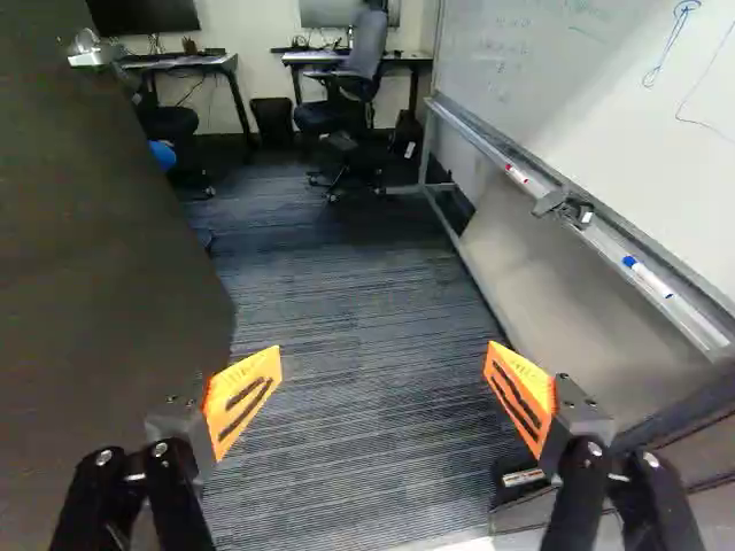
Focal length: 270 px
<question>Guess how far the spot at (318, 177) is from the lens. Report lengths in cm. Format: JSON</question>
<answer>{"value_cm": 230.3}</answer>
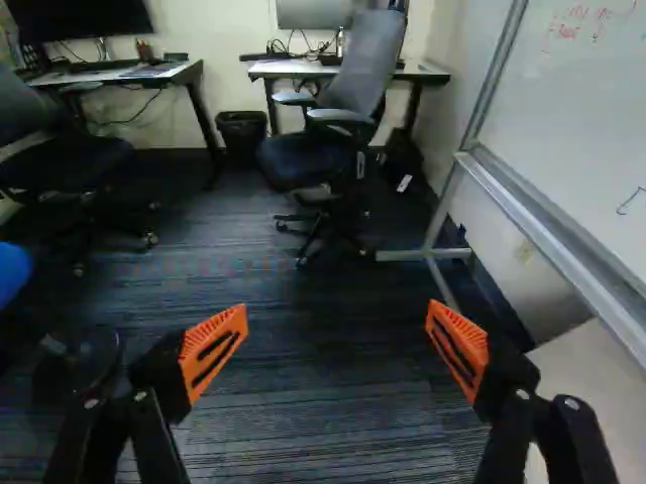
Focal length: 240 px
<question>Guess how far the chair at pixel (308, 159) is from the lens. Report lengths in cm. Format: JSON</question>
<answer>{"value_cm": 108.5}</answer>
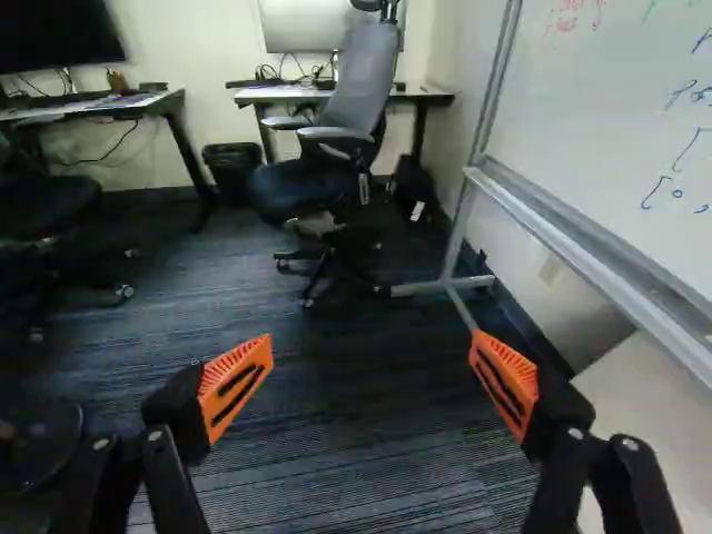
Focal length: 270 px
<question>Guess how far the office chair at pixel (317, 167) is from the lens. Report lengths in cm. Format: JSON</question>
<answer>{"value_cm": 118.8}</answer>
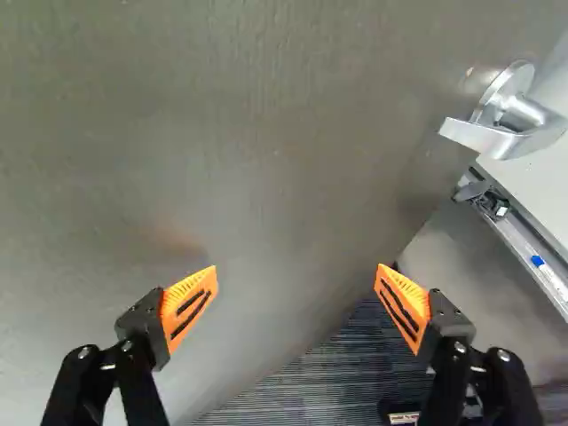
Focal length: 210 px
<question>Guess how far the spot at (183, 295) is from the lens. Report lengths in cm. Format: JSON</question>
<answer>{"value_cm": 14.0}</answer>
